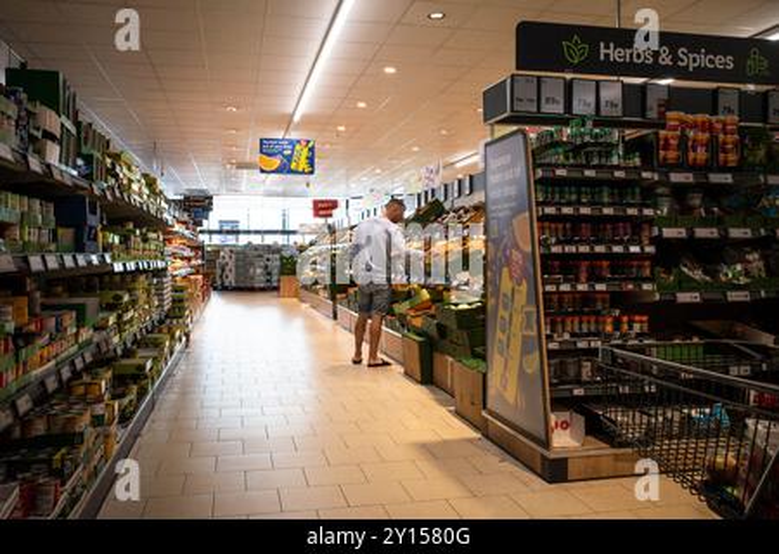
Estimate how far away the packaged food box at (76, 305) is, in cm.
345.5
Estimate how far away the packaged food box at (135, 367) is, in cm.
472.9
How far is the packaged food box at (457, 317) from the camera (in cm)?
523.4
